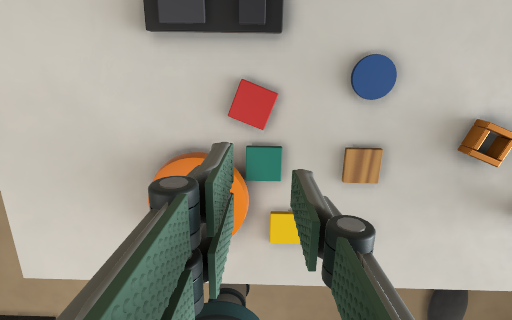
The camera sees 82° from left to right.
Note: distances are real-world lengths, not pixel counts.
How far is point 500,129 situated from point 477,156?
4.5cm

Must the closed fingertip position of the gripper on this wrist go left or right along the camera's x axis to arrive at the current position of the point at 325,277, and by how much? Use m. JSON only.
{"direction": "right", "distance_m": 0.026}

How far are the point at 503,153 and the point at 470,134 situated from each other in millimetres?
49

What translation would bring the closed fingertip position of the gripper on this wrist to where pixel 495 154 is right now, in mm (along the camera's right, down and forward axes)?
(343, -33, 255)

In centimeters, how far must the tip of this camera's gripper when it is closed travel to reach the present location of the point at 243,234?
34.1

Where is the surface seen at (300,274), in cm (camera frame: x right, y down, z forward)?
(7.8, 20.1, 52.1)

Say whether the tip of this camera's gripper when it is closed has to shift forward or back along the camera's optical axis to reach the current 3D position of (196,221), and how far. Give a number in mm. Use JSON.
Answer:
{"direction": "back", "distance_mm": 54}

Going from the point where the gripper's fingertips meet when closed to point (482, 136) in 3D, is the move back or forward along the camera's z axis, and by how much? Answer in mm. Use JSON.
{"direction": "forward", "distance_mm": 241}

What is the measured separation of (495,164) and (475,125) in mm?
62

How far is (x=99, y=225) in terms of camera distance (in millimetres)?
499

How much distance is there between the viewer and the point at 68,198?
485 mm

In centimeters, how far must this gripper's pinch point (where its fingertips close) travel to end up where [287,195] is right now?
30.7

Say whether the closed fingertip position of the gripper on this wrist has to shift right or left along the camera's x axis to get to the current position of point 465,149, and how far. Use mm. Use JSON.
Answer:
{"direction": "right", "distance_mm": 301}

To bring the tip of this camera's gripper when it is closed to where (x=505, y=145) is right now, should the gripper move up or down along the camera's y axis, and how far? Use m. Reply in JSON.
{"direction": "up", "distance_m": 0.046}

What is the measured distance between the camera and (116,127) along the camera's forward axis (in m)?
0.448

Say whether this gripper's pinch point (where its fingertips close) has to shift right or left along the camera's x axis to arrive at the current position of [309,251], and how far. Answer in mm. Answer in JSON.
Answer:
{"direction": "right", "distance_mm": 20}

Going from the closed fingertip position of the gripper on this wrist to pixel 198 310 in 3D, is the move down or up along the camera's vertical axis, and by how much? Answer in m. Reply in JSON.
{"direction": "down", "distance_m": 0.042}

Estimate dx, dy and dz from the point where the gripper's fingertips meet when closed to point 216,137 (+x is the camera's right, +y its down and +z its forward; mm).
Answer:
(-64, -59, 275)

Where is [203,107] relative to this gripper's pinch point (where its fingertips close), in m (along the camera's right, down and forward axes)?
(-0.081, -0.102, 0.262)

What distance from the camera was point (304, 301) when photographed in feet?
5.518
